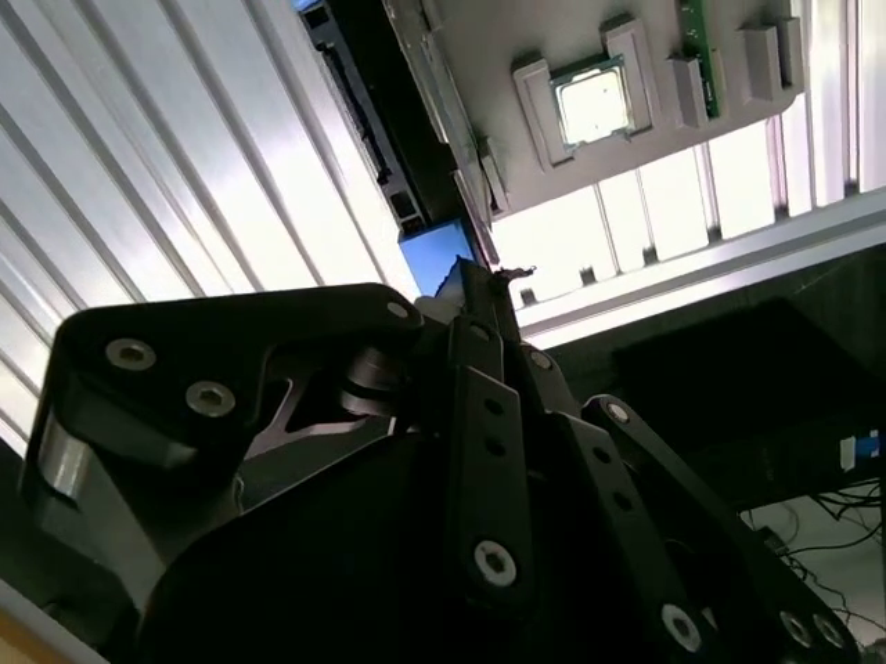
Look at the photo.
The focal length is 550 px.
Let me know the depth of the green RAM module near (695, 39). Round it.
26 cm
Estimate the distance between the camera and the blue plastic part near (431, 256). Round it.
17 cm
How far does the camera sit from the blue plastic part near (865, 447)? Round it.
96 cm
